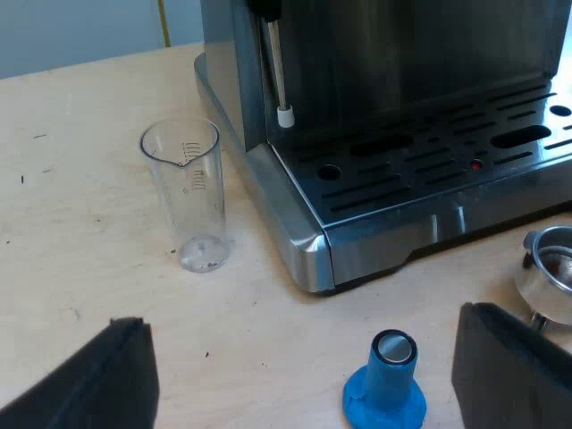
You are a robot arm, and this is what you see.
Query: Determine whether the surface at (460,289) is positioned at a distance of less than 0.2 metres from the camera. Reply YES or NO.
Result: NO
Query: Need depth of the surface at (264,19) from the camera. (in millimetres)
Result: 374 millimetres
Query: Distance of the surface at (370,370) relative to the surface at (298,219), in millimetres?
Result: 121 millimetres
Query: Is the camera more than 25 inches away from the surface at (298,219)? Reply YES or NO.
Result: NO
